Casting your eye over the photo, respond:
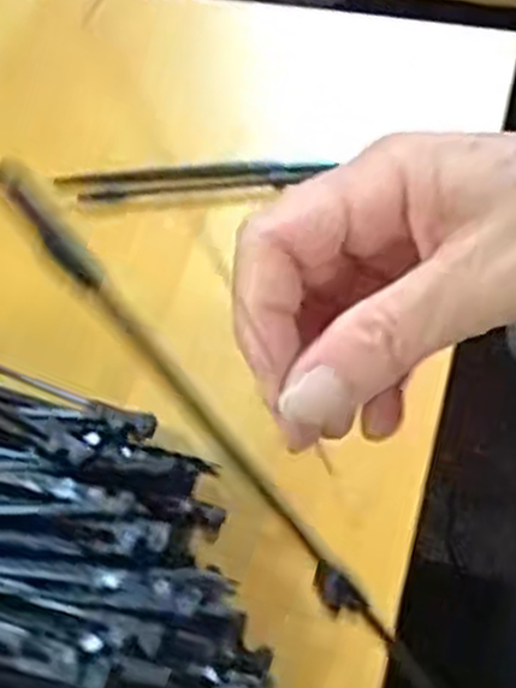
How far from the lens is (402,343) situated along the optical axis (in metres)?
0.231

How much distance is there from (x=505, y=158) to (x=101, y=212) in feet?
0.791

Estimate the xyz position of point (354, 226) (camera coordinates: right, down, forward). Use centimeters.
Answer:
(2.5, -3.1, 24.1)

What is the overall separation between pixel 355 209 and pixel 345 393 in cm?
4.7

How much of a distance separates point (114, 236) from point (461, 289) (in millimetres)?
231

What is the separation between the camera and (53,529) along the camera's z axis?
31.4cm

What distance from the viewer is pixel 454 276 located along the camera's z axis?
226 mm

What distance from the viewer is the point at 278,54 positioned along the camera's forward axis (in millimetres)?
522

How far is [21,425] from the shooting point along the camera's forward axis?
0.340 meters

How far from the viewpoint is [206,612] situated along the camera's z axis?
30.4 cm

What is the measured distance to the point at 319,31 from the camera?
50.0 centimetres

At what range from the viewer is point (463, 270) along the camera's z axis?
22.7 centimetres

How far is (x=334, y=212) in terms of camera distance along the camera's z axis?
0.782 feet

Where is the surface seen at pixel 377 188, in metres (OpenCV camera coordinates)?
(0.031, -0.040, 0.236)

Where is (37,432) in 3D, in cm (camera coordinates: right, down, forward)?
(-7.2, 2.8, 33.5)
